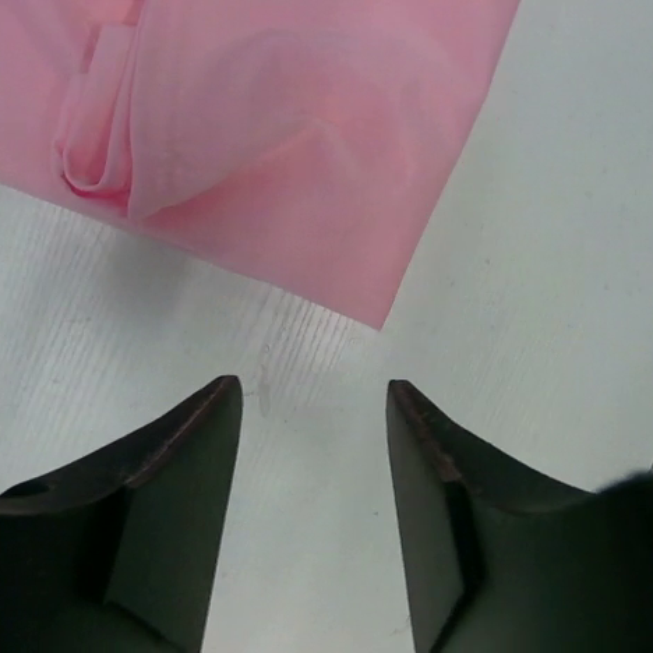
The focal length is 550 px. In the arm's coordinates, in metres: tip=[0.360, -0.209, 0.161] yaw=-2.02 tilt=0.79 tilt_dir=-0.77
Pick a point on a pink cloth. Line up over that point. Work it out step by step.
Pink cloth: pixel (275, 129)
Going straight down, the gripper lands at: (242, 323)
Error right in the picture ≈ 0.015 m
Error up in the picture ≈ 0.095 m
Picture right, in the arm's axes = (cos(yaw), sin(yaw)) = (cos(-2.02), sin(-2.02)) = (-0.434, -0.901)
Picture up, in the arm's axes = (-sin(yaw), cos(yaw)) = (0.901, -0.434)
Move = error right × picture right + error up × picture up = 0.015 × (-0.434, -0.901) + 0.095 × (0.901, -0.434) = (0.079, -0.055) m
New position = tip + move = (0.360, -0.209) + (0.079, -0.055) = (0.439, -0.264) m
Distance to move = √(0.079² + (-0.055)²) = 0.096 m
Lined up to begin with (within 0.02 m)? 0.096 ≥ 0.02, so no
